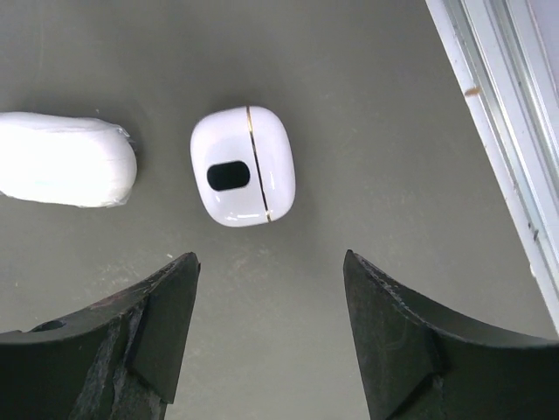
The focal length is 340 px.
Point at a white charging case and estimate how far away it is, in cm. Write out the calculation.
Position in the image: (241, 157)
Opposite edges: (231, 109), (256, 224)
Apparent size = √((256 − 231)² + (224 − 109)²) = 118 px
Actual size ≈ 5.2 cm
Distance = focal length × actual size / apparent size = 340 × 5.2 / 118 = 15.0 cm
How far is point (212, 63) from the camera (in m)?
0.155
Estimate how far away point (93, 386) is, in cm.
6.2
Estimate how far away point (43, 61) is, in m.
0.153
